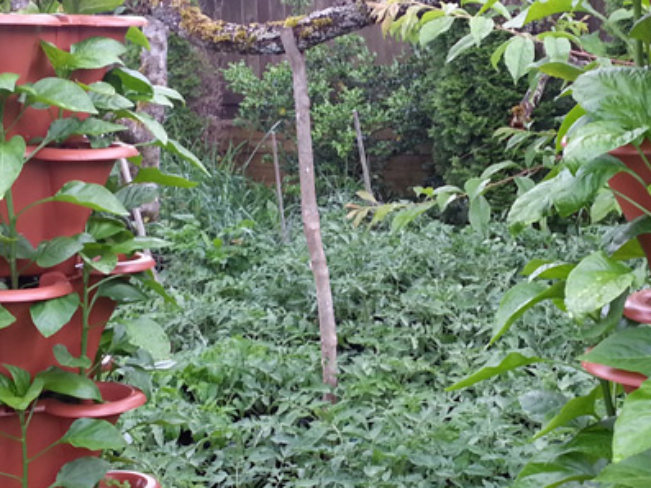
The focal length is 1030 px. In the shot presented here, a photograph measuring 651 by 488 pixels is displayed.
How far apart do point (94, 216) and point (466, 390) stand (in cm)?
163

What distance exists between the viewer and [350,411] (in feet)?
8.55

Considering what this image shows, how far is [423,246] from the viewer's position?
428 cm

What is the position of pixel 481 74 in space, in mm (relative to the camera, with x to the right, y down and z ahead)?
(812, -881, 5261)

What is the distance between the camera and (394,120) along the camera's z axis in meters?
6.29

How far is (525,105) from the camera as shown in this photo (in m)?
2.56

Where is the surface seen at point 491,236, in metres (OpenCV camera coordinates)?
(0.71, -0.03, 4.33)

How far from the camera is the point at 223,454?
8.38 feet

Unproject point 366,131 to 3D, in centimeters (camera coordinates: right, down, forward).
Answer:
(26, -70, 636)

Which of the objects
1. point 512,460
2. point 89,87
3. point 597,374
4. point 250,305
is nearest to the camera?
point 597,374

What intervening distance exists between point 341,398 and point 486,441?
0.54 meters

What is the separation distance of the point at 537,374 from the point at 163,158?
3117 millimetres

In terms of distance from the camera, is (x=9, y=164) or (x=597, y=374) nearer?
(x=597, y=374)

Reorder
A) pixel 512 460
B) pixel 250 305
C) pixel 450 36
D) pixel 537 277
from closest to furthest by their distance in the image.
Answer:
pixel 537 277 < pixel 512 460 < pixel 250 305 < pixel 450 36

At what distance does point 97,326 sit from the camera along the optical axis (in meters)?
1.54

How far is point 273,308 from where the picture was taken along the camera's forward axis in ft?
13.3

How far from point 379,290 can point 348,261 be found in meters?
0.40

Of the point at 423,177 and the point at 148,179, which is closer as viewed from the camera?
the point at 148,179

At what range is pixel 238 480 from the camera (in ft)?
7.71

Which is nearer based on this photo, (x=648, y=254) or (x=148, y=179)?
(x=648, y=254)

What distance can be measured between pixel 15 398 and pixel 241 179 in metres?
5.18

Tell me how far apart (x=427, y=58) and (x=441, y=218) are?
1312 mm

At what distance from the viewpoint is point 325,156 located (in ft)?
21.7
